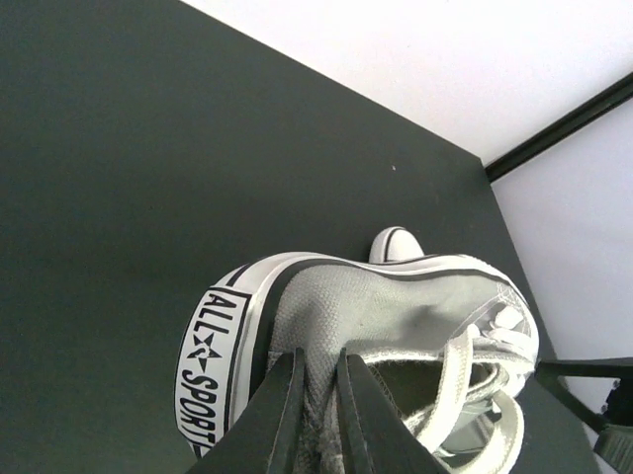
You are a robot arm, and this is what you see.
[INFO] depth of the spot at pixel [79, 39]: 0.37 m
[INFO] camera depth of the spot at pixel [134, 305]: 0.29 m
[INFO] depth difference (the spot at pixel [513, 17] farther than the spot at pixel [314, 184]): 0.08 m
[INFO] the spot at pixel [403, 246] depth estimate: 0.46 m
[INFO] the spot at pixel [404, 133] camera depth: 0.68 m
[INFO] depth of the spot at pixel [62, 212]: 0.29 m
